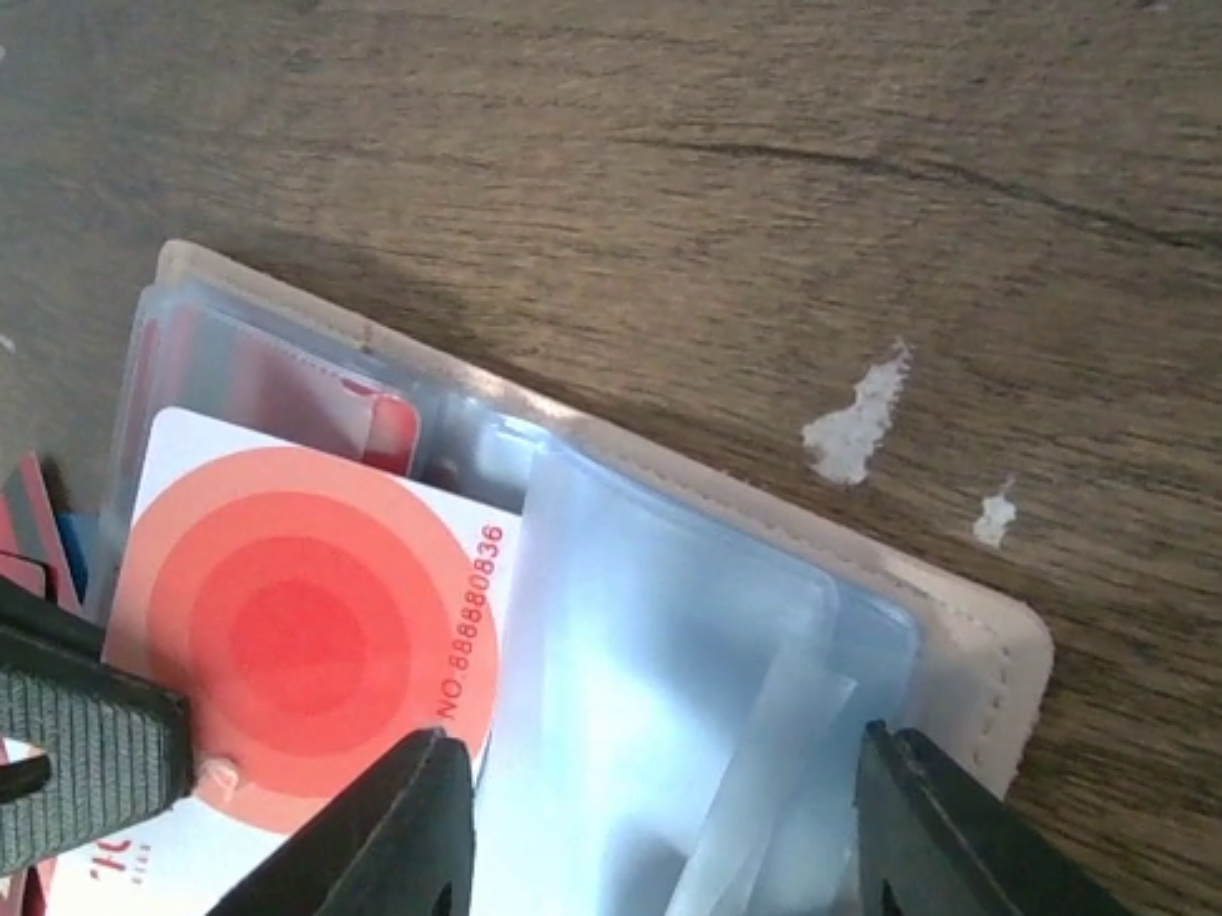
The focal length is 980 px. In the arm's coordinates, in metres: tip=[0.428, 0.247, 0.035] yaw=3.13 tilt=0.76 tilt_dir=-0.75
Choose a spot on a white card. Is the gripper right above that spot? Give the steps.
White card: pixel (304, 616)
Going straight down, the gripper lands at: (728, 761)
Offset right in the image ≈ -0.055 m
Offset up in the image ≈ 0.012 m
Image right, in the arm's axes = (cos(yaw), sin(yaw)) = (cos(3.13), sin(3.13)) = (-1.000, 0.012)
Image up, in the arm's axes = (-sin(yaw), cos(yaw)) = (-0.012, -1.000)
Move = offset right × image right + offset up × image up = -0.055 × (-1.000, 0.012) + 0.012 × (-0.012, -1.000) = (0.055, -0.013) m
New position = tip + move = (0.428, 0.247) + (0.055, -0.013) = (0.483, 0.234) m
Length of the move = √(0.055² + (-0.013)²) = 0.057 m
Lined up (within 0.02 m)? 0.057 ≥ 0.02, so no
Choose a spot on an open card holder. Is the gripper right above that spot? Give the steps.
Open card holder: pixel (992, 648)
Going straight down, the gripper lands at: (728, 761)
Offset right in the image ≈ 0.027 m
Offset up in the image ≈ 0.013 m
Image right, in the arm's axes = (cos(yaw), sin(yaw)) = (cos(3.13), sin(3.13)) = (-1.000, 0.012)
Image up, in the arm's axes = (-sin(yaw), cos(yaw)) = (-0.012, -1.000)
Move = offset right × image right + offset up × image up = 0.027 × (-1.000, 0.012) + 0.013 × (-0.012, -1.000) = (-0.027, -0.013) m
New position = tip + move = (0.428, 0.247) + (-0.027, -0.013) = (0.401, 0.234) m
Length of the move = √((-0.027)² + (-0.013)²) = 0.030 m
Lined up (within 0.02 m)? 0.030 ≥ 0.02, so no
